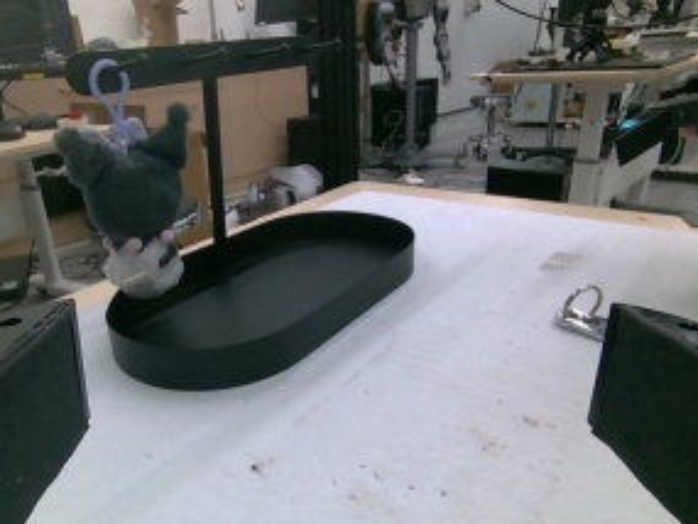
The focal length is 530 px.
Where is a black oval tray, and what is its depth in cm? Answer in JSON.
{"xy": [277, 285], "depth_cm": 46.0}
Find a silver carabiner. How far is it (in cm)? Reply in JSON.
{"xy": [581, 321], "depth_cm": 36.2}
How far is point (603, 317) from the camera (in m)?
0.38
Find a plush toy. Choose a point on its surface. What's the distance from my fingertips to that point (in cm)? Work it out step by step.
Where the fingertips would meet: pixel (329, 328), depth ~ 11.4 cm
Plush toy: pixel (123, 167), depth ~ 33.3 cm
Ahead = object depth - fingertip depth = 33.3 - 11.4 = 21.9 cm
Right of the fingertips ~ -11.1 cm
Down from the fingertips ~ -8.7 cm
Distance = sqrt(ahead**2 + right**2 + down**2) = sqrt(21.9**2 + (-11.1)**2 + (-8.7)**2) = 26.0 cm
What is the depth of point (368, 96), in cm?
358.3
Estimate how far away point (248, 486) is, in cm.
25.1
